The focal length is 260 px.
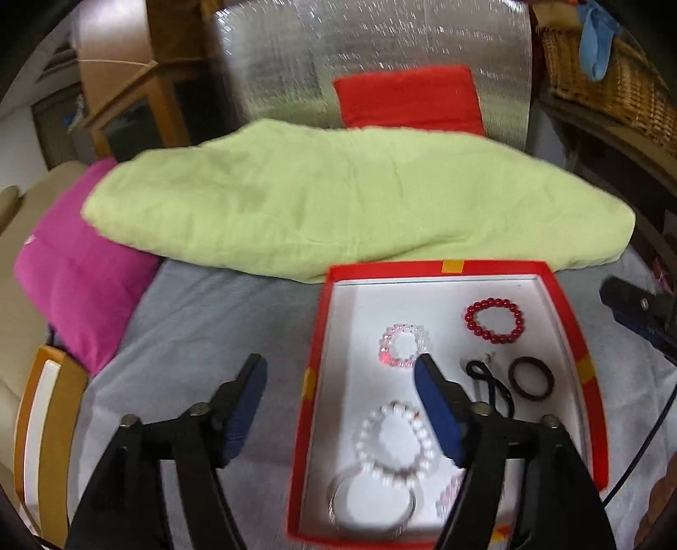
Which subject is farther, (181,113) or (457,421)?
(181,113)

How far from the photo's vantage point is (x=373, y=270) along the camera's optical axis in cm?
28.1

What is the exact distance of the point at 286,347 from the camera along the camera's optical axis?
0.258 metres

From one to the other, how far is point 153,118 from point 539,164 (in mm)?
931

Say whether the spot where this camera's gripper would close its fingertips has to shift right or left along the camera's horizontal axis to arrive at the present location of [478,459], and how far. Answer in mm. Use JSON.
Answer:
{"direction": "right", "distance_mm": 38}

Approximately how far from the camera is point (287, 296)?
30.5 centimetres

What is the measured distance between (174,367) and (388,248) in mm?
282

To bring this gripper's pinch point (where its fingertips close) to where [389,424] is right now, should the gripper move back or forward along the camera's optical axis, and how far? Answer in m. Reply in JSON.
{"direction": "forward", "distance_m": 0.054}

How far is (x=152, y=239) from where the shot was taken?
0.891 ft

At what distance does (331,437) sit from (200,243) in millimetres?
251

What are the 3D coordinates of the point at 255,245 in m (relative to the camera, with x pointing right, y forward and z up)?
(-0.090, 0.273, 0.049)

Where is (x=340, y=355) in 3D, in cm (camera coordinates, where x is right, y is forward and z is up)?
(0.3, 23.8, -6.1)

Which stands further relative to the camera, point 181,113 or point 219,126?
point 219,126

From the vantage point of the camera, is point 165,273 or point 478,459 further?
point 165,273

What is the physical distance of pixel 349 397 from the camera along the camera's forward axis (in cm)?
20.8

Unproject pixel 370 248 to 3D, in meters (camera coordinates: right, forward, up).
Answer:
(0.035, 0.276, 0.045)

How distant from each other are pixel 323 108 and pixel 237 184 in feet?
1.848

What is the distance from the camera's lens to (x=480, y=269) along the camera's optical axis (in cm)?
26.0

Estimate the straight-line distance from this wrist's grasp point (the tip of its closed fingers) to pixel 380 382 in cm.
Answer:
10.1

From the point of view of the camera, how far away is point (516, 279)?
0.847 ft

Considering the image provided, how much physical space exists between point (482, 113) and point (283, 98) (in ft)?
2.057

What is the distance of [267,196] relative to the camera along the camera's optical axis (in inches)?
11.44

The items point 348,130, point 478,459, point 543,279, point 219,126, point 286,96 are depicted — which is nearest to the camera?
point 478,459

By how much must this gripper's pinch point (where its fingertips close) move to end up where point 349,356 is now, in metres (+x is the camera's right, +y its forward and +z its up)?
(0.011, 0.106, -0.027)

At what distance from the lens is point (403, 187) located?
0.941 ft

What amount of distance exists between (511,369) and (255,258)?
28.9 cm

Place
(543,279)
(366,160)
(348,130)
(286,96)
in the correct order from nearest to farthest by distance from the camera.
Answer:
(543,279)
(366,160)
(348,130)
(286,96)
